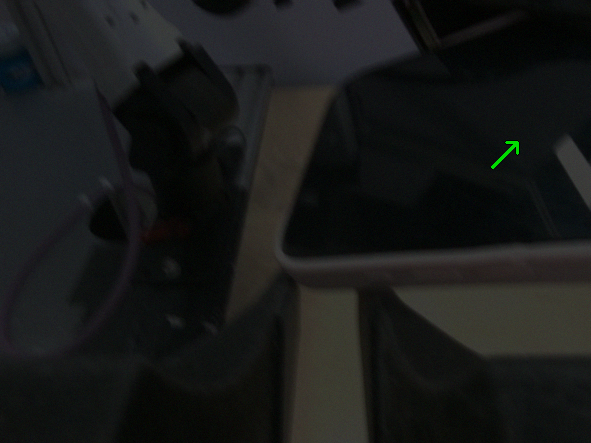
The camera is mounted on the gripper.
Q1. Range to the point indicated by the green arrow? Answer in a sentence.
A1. The estimated depth of the point indicated by the green arrow from the camera is 9.7cm.

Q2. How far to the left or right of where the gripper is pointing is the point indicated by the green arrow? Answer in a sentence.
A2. Centering the tool tip on the point indicated by the green arrow calls for a sideways translation of 3.9cm right.

